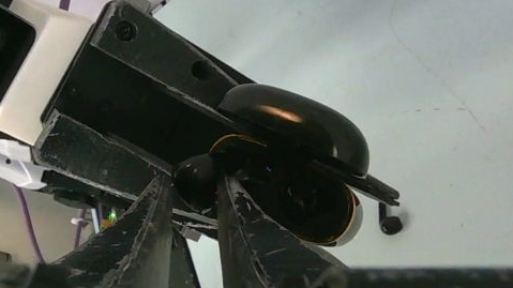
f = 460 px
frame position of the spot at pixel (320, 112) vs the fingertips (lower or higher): higher
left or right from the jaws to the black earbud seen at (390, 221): right
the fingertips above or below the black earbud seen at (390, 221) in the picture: above
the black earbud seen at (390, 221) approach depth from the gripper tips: 11 centimeters
